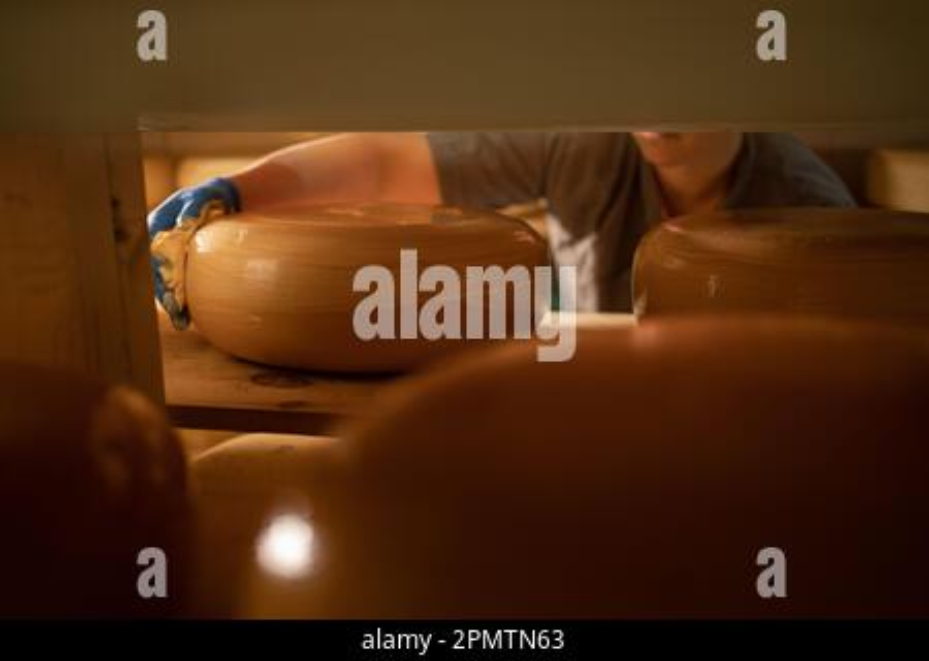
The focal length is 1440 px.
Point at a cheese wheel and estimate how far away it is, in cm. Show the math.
Location: (318, 267)
Edge pixels: (190, 300), (546, 250)
Span in the image = √((546 − 190)² + (300 − 250)²) = 359 px
Actual span ≈ 34.4 cm
Distance = focal length × actual span ÷ span in the image = 1440 × 34.4 ÷ 359 = 138.0 cm
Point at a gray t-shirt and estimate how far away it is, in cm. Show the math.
Location: (610, 191)
Edge pixels: (440, 186), (849, 195)
Span in the image = √((849 − 440)² + (195 − 186)²) = 409 px
Actual span ≈ 47.2 cm
Distance = focal length × actual span ÷ span in the image = 1440 × 47.2 ÷ 409 = 166.2 cm
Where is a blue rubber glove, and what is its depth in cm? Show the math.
Location: (180, 213)
Edge pixels: (159, 302), (209, 180)
Span in the image = √((209 − 159)² + (302 − 180)²) = 132 px
Actual span ≈ 14.4 cm
Distance = focal length × actual span ÷ span in the image = 1440 × 14.4 ÷ 132 = 157.1 cm
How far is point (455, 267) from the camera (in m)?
1.355
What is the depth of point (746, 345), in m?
1.193
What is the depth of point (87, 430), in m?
1.206
